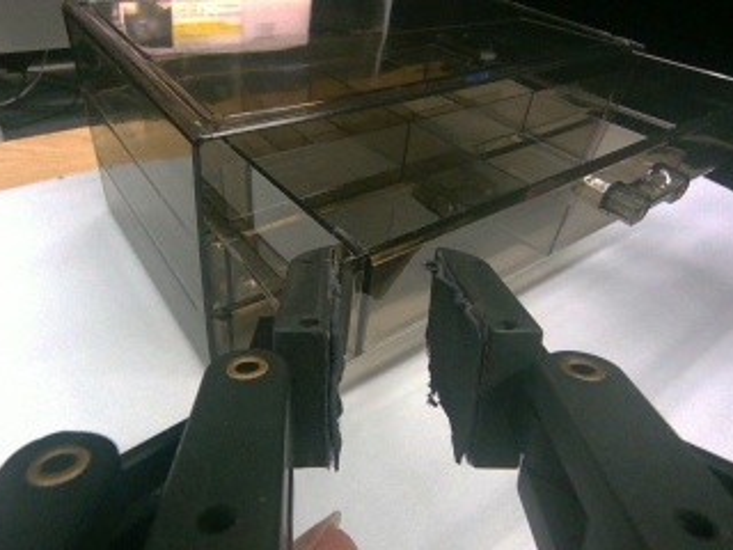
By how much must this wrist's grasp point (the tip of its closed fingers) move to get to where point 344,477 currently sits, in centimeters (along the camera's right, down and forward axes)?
(-1.1, 6.3, 5.8)

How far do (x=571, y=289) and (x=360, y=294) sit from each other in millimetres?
206

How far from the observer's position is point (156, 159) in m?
0.154

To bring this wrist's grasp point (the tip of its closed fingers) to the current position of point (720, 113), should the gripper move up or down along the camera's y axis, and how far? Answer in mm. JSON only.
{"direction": "up", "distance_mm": 66}

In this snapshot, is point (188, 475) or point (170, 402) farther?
point (170, 402)

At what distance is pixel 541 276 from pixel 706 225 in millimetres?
147

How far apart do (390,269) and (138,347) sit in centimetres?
14.7

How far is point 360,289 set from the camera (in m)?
0.091

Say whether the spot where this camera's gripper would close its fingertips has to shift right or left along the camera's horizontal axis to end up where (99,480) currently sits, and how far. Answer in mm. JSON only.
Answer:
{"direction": "left", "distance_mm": 33}

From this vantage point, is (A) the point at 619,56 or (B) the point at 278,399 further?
(A) the point at 619,56

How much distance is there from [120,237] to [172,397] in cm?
10.4

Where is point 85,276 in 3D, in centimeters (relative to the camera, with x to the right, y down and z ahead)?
(-13.0, 0.1, 22.2)

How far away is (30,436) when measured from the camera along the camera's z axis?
0.164 meters

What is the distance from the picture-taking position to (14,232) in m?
0.236

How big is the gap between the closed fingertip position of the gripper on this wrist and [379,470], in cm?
8.7

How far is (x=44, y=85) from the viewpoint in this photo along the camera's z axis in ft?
5.338

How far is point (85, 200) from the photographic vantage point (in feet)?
0.862

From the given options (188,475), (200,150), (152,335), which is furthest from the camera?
(152,335)

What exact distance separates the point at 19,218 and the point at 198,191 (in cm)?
17.9

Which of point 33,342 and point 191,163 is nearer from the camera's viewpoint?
point 191,163

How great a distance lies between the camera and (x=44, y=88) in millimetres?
1620

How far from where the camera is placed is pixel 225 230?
14.3cm

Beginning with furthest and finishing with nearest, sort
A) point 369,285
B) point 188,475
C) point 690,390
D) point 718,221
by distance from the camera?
point 718,221 → point 690,390 → point 369,285 → point 188,475

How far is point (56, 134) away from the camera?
0.339 metres

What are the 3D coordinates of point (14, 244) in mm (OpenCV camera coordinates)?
(-171, -15, 230)

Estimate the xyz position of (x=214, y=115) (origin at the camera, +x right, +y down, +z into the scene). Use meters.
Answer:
(-0.039, -0.041, 0.125)

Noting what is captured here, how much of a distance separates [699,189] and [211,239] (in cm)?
37.2
